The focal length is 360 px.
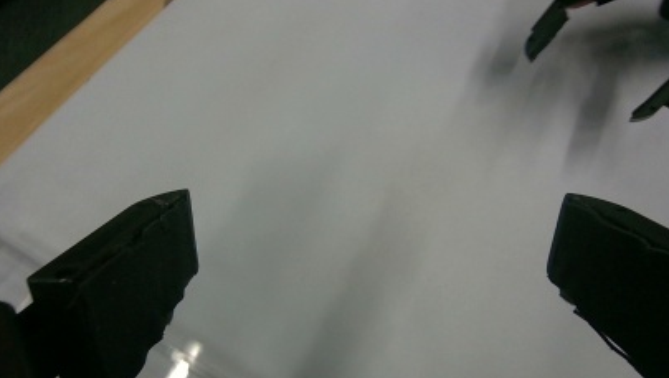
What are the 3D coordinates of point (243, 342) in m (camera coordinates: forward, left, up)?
(0.228, 0.058, -0.098)

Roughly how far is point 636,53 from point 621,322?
0.370 m

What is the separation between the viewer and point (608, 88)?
308mm

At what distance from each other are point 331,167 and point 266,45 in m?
0.152

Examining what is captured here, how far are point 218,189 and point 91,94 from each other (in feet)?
0.543

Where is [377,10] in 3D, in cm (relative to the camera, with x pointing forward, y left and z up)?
(36.4, -4.4, 18.1)

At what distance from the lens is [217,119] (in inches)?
12.23

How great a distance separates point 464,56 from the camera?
33.1 centimetres

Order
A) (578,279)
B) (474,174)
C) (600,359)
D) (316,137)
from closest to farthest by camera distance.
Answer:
(578,279), (600,359), (474,174), (316,137)

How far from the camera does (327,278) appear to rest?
245 millimetres

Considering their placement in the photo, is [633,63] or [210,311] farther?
[633,63]

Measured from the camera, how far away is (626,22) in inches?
13.49

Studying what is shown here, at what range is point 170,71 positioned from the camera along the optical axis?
33.8 centimetres

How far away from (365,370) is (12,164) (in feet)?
1.061

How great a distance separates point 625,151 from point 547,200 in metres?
0.083

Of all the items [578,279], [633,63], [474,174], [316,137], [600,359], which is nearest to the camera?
[578,279]

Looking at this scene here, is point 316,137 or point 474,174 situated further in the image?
point 316,137

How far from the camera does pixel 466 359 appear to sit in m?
0.218

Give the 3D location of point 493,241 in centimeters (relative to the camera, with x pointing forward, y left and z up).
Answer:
(25.1, -11.2, -3.7)

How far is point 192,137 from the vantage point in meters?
0.303

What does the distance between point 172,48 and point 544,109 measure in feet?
1.138

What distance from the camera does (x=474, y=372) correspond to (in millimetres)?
215

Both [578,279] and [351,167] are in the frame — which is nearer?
[578,279]
